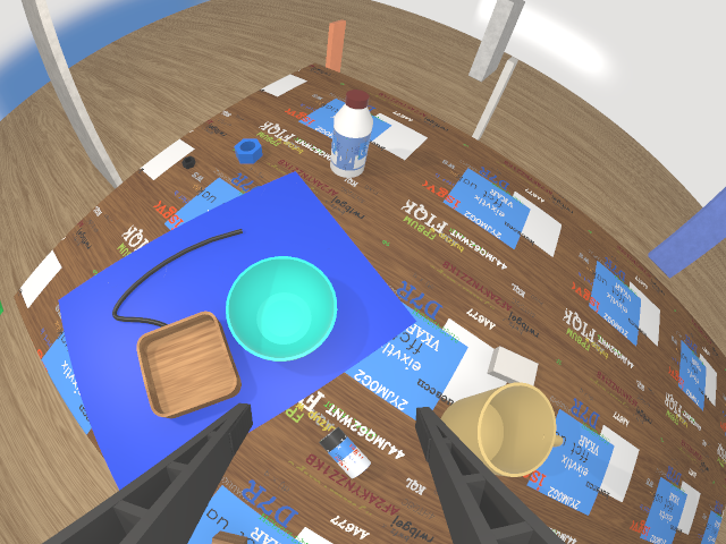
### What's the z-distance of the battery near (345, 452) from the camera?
10.9 in

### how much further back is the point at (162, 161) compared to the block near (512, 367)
4.0 in

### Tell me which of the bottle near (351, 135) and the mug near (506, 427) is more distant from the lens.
The bottle

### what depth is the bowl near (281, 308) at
14.1 in

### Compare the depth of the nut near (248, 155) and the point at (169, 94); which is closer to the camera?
The nut near (248, 155)

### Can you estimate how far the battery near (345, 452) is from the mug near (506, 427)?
7.4 in

